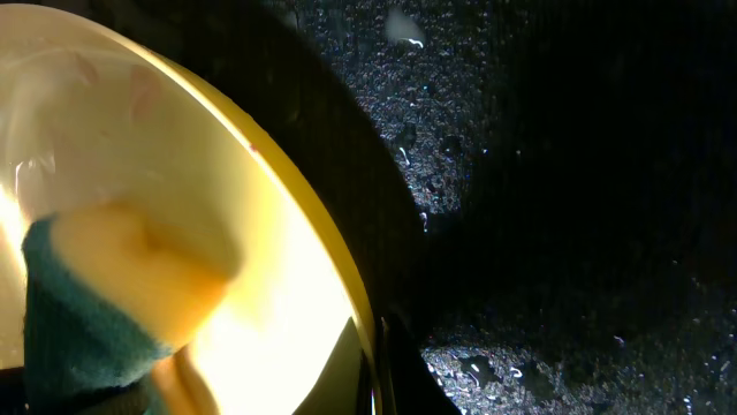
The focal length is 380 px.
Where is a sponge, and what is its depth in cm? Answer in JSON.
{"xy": [123, 297], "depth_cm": 9.5}
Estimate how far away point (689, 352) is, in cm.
7.1
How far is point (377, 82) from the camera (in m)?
0.078
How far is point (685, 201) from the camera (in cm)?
6.4
